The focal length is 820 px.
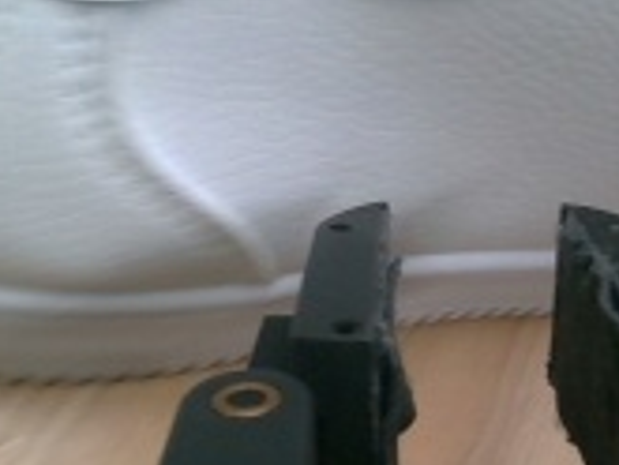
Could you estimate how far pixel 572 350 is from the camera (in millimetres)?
95

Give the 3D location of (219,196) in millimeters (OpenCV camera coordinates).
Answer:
(-12, -5, 110)

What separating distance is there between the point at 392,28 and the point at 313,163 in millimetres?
20

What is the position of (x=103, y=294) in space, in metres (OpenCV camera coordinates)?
(-0.029, 0.009, 0.118)

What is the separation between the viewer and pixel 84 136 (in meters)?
0.102

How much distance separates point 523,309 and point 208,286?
66 millimetres

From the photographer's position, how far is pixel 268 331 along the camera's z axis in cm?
8.9

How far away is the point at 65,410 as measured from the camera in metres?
0.138

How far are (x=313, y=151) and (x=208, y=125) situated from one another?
0.014 meters

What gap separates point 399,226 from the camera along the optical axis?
0.122m

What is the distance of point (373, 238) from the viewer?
0.300 ft

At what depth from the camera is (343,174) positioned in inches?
4.41

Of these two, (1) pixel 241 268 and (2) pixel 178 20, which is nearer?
(2) pixel 178 20

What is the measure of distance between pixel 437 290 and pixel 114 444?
59mm

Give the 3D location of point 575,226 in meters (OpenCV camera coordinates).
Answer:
(0.033, -0.001, 0.098)

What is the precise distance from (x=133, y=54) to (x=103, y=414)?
0.067 m

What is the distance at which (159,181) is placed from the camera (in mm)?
106

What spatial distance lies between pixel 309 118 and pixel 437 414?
2.85 inches

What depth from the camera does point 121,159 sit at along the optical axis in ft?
0.341
